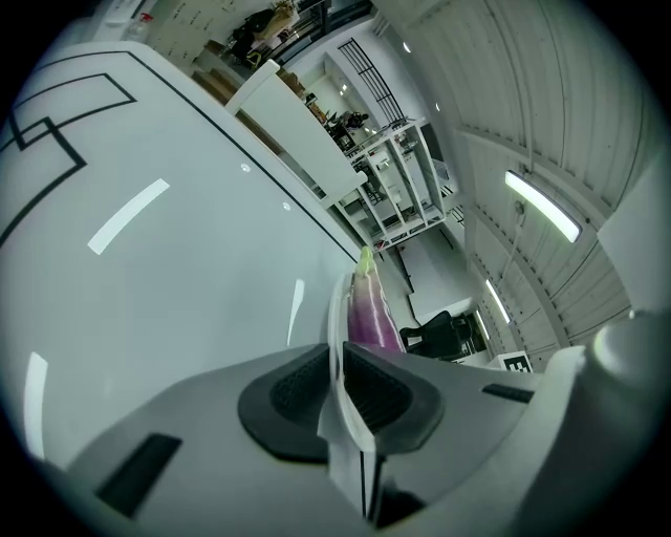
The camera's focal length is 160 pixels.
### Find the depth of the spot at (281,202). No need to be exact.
approx. 16 cm

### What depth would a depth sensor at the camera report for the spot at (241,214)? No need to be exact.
approx. 11 cm

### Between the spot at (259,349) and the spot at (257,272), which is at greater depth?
the spot at (257,272)

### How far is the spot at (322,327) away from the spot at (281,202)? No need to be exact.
approx. 14 cm

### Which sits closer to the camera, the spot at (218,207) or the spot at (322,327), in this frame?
the spot at (218,207)

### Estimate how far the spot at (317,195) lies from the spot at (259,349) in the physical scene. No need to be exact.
approx. 42 cm

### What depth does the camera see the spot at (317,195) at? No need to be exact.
approx. 42 cm

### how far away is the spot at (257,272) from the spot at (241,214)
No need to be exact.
approx. 5 cm

